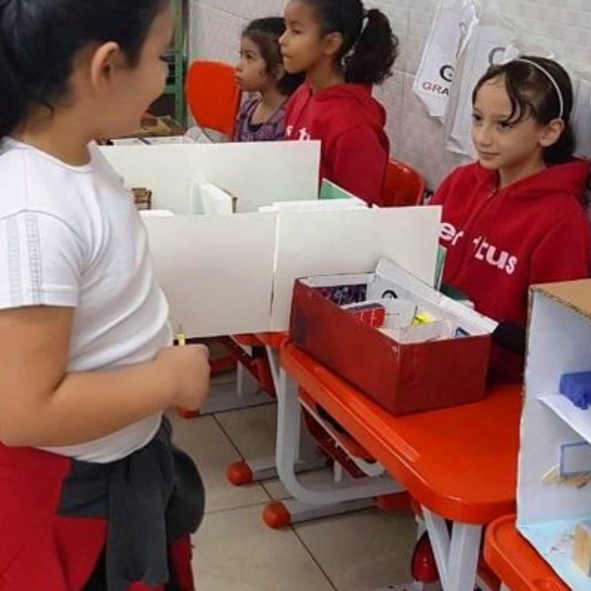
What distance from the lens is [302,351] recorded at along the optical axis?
5.15ft

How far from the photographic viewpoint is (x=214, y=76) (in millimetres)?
3126

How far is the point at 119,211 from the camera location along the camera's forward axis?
990 mm

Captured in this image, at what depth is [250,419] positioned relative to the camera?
8.82 ft

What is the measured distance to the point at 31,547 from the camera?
105 centimetres

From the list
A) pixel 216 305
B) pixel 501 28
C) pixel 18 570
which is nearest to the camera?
pixel 18 570

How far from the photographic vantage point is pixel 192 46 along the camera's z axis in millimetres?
4024

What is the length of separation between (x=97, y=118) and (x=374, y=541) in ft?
4.78

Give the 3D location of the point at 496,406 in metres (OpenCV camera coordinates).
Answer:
(0.29, 0.16, 1.43)

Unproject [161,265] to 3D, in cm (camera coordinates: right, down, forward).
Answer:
(-21, -5, 155)

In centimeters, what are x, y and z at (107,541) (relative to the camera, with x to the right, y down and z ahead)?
(-21, 27, 109)

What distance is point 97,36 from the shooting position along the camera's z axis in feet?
3.00

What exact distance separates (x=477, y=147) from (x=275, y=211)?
0.46m

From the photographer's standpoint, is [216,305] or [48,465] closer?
[48,465]

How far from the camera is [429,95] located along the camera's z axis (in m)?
2.24

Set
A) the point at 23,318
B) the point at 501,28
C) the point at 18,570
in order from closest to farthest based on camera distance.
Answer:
1. the point at 23,318
2. the point at 18,570
3. the point at 501,28

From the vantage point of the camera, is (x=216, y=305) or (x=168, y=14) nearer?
(x=168, y=14)

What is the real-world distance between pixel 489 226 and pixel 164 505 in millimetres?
963

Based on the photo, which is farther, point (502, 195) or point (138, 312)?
point (502, 195)

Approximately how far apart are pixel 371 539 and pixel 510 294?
2.31ft

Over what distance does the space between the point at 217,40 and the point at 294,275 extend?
2.33 meters

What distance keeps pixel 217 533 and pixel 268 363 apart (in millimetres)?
393

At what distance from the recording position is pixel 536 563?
3.62 feet
